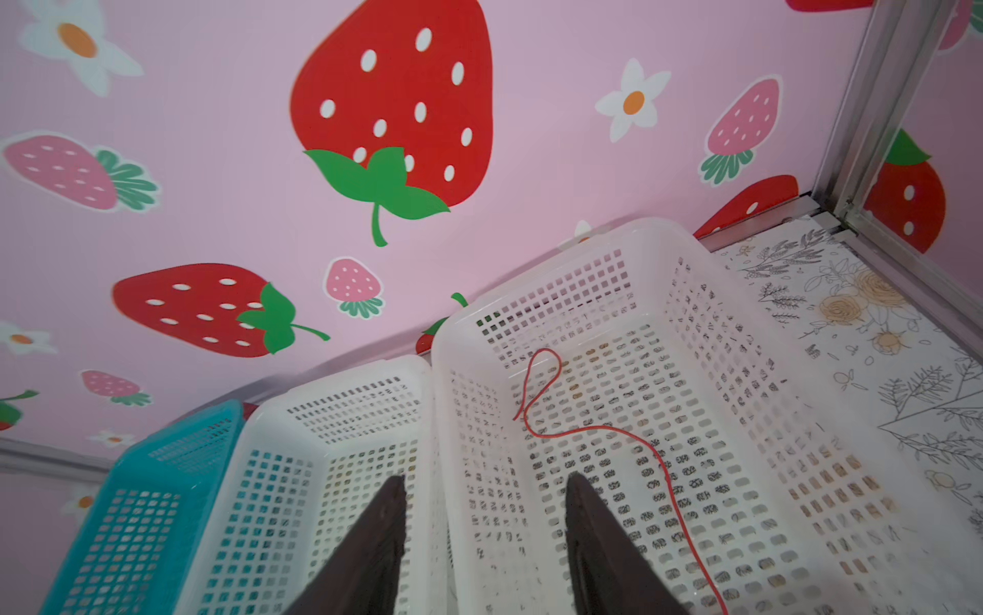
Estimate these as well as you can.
When adding a border on one side to centre the floral-printed table cover near (834, 295), which side gets the border, left or right? Answer in JSON.

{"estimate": "right"}

If an object sitting exactly at the photo's centre swapped places with the white basket near (814, 519), which way would the white basket near (814, 519) move, left or right? Answer in JSON.

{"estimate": "left"}

